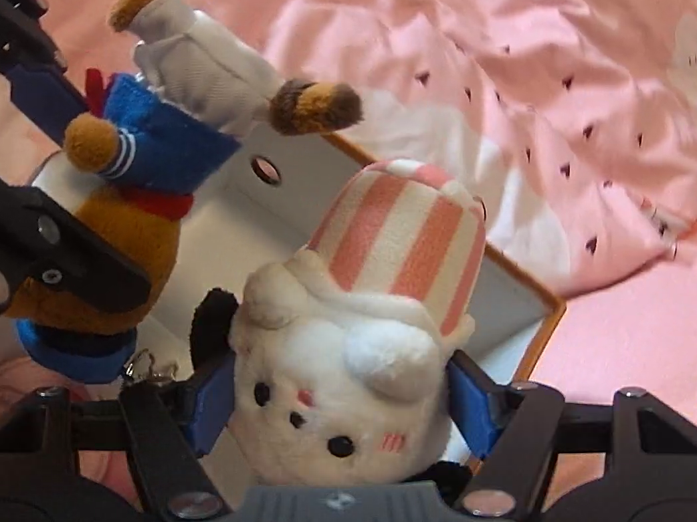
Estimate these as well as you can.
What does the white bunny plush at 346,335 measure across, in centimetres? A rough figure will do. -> Just about 9cm.
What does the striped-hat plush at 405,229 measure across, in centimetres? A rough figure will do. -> Just about 4cm.
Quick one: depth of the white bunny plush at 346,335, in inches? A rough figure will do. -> It's 5in away.
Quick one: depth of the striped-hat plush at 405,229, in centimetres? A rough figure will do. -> About 13cm.
